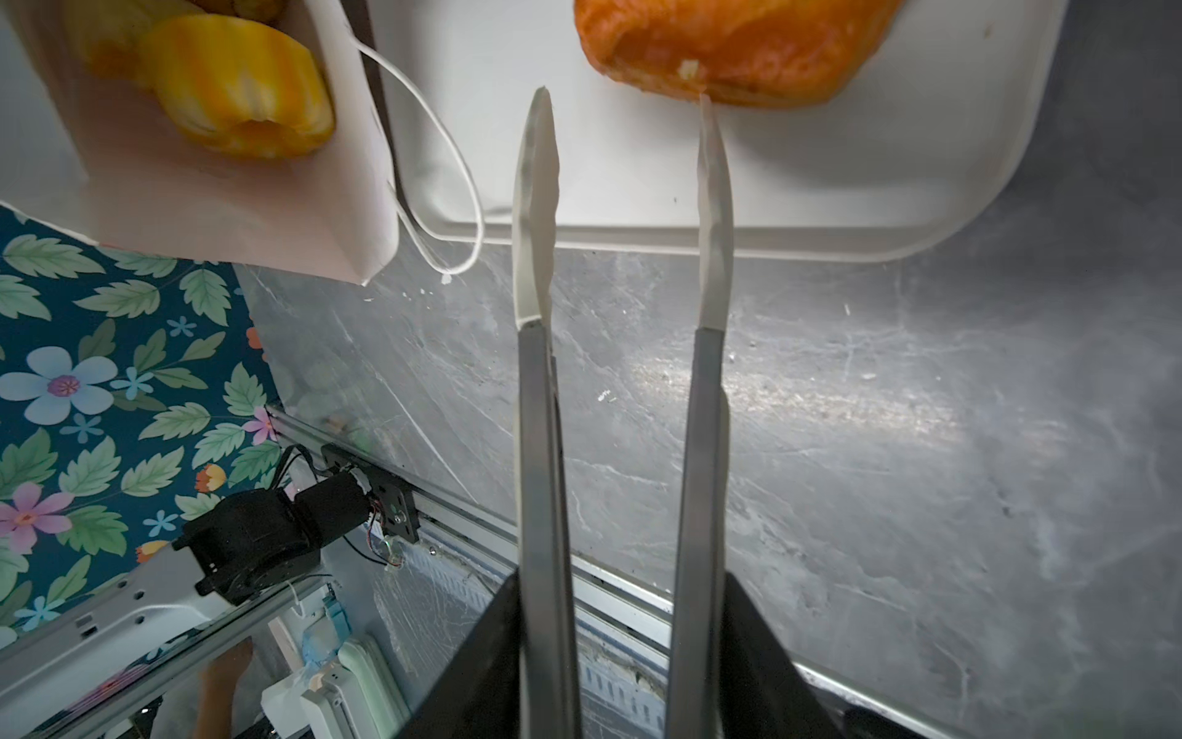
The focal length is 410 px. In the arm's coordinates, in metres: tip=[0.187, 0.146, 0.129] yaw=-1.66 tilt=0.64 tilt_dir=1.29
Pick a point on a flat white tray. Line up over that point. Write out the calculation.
Flat white tray: at (832, 191)
Spot straight below the gripper: (775, 395)
Gap right in the picture ≈ 0.011 m
Gap up in the picture ≈ 0.080 m
Picture right, in the arm's axes = (cos(yaw), sin(yaw)) = (cos(-1.66), sin(-1.66)) = (-0.089, -0.996)
Picture up, in the arm's axes = (-sin(yaw), cos(yaw)) = (0.996, -0.089)
Move = gap right × picture right + gap up × picture up = 0.011 × (-0.089, -0.996) + 0.080 × (0.996, -0.089) = (0.079, -0.018) m
Goal = tip + move = (0.187, 0.146) + (0.079, -0.018) = (0.266, 0.128) m
Length of the move = √(0.079² + (-0.018)²) = 0.081 m
Lined up before moving (within 0.02 m)? 0.081 ≥ 0.02, so no
